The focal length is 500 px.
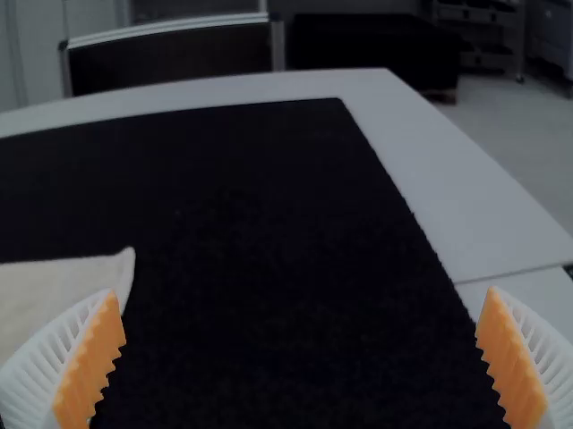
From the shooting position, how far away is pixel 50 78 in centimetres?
334.1

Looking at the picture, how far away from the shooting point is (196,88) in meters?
1.00

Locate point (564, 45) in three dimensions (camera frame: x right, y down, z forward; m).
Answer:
(2.422, -1.597, 3.476)

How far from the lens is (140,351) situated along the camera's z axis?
0.35 m

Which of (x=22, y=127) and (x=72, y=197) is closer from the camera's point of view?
(x=72, y=197)

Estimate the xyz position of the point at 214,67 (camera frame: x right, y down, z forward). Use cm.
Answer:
(-26.5, -52.7, 158.1)

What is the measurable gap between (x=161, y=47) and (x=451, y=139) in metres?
1.15

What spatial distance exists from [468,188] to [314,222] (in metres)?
0.23

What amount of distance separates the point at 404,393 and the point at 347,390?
39 millimetres

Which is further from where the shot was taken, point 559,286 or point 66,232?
point 66,232

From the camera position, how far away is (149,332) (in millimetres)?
371

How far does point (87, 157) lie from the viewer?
679 millimetres

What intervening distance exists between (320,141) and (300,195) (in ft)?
0.52

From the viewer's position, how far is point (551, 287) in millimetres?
423

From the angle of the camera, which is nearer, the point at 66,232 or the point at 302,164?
the point at 66,232

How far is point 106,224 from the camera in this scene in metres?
0.51

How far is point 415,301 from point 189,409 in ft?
0.67

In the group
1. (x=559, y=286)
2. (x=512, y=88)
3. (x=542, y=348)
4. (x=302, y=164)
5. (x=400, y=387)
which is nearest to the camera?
(x=542, y=348)

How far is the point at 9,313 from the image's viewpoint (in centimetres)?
37.8

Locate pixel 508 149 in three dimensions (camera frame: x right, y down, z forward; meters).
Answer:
(1.255, -0.433, 2.617)

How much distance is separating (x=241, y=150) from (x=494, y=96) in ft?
11.17

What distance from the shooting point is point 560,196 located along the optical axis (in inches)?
84.18

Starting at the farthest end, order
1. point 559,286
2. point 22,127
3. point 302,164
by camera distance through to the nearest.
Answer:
point 22,127
point 302,164
point 559,286
